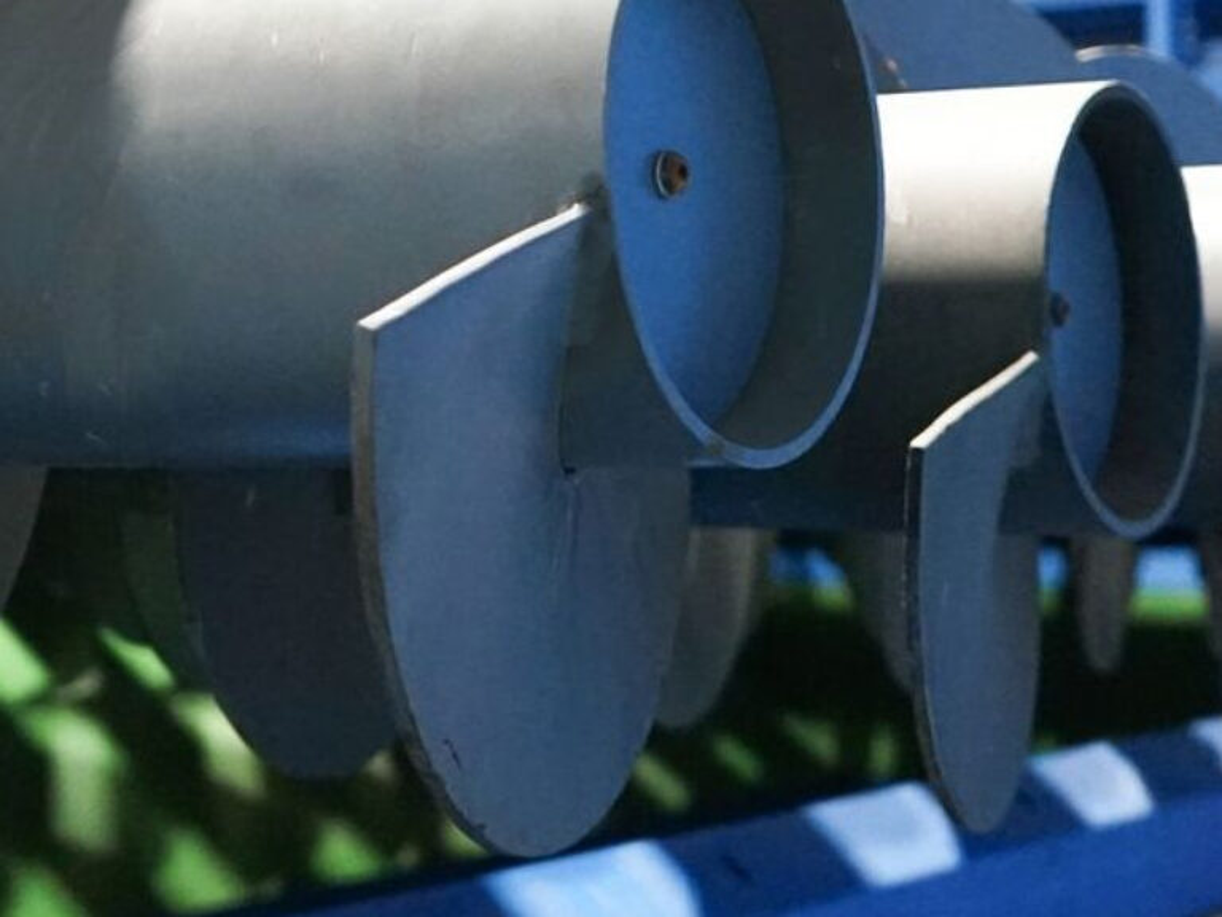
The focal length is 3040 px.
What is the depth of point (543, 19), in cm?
103.5
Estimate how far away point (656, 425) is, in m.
1.062
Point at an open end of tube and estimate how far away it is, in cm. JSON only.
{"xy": [1141, 331], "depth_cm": 140.0}
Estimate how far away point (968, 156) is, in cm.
128.3
